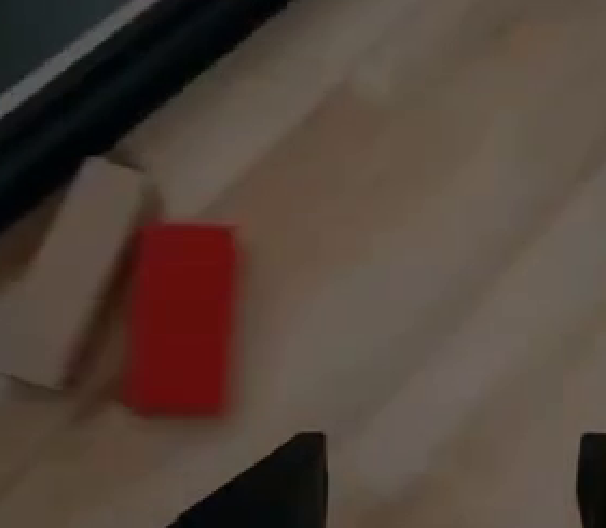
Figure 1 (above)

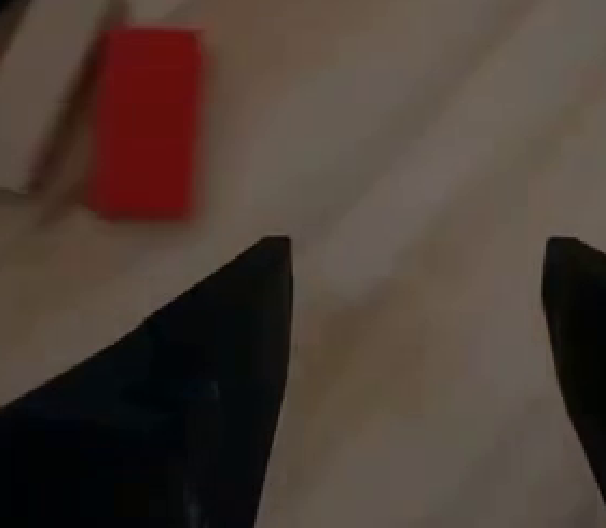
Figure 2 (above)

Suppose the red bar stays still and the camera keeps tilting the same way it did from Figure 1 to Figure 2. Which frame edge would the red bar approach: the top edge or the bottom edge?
the top edge
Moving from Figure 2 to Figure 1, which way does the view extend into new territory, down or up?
up
